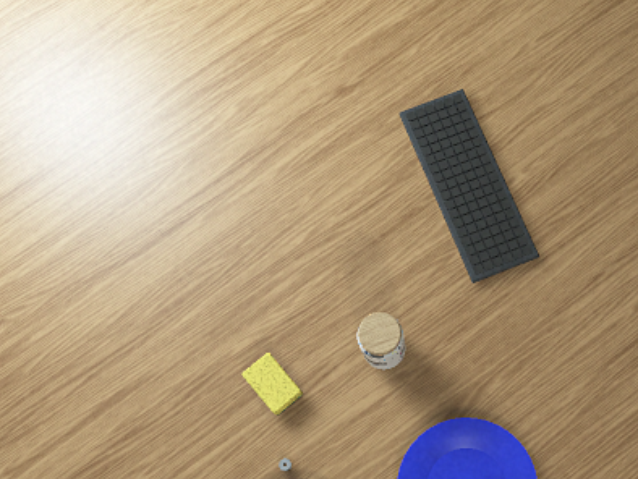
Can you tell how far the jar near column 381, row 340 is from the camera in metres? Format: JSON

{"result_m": 1.36}

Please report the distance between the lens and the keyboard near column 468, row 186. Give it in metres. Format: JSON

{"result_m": 1.55}

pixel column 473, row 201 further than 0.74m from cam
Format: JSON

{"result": true}

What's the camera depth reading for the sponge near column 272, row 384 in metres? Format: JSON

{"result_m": 1.47}

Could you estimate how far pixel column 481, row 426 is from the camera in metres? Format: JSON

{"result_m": 1.41}

